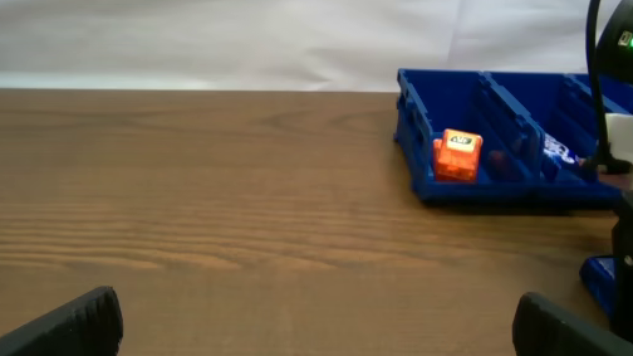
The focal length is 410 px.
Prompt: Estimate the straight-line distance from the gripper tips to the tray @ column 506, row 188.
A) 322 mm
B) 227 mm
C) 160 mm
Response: A

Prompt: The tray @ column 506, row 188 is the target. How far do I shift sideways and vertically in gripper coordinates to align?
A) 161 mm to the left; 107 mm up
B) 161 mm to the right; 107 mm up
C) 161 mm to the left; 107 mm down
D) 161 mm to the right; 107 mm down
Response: D

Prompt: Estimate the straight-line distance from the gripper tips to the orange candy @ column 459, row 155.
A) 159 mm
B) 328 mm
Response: B

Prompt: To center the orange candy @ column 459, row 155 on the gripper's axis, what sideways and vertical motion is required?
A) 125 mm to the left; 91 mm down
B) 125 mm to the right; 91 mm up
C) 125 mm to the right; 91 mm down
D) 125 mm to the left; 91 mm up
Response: C

